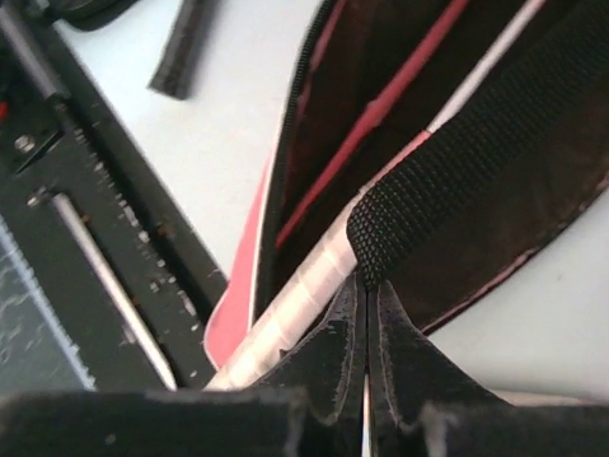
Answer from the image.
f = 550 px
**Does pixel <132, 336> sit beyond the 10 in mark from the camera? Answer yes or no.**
yes

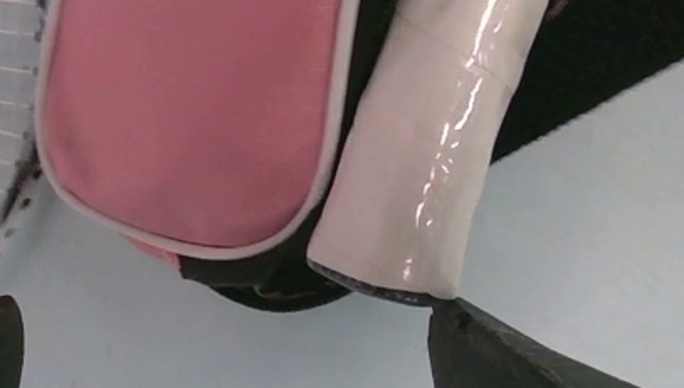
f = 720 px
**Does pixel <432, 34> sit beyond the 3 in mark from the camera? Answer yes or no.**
yes

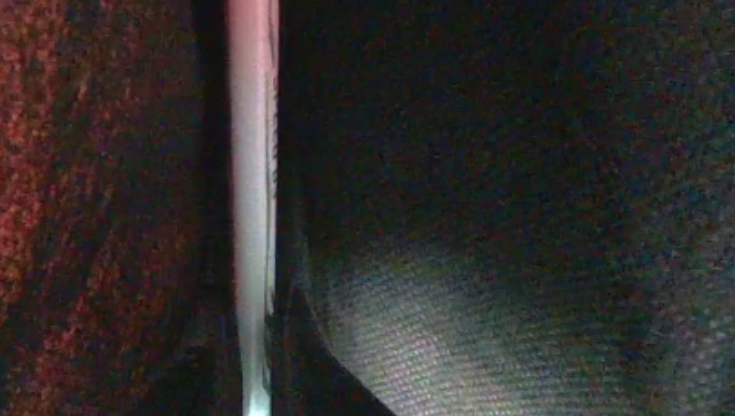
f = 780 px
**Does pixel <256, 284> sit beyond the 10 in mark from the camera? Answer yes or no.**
no

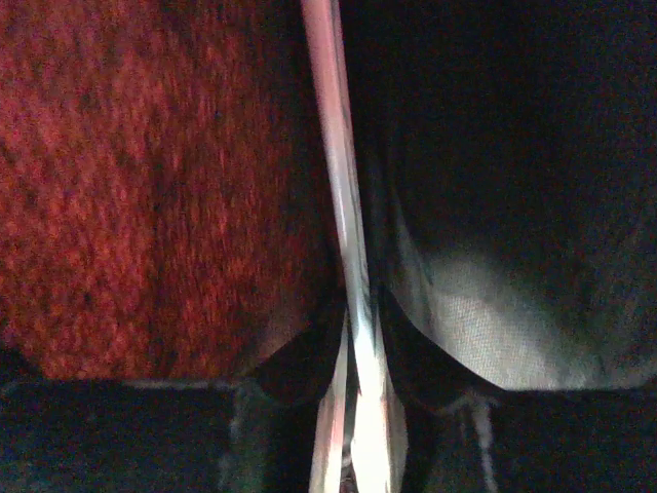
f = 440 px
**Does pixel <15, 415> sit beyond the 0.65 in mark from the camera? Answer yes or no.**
yes

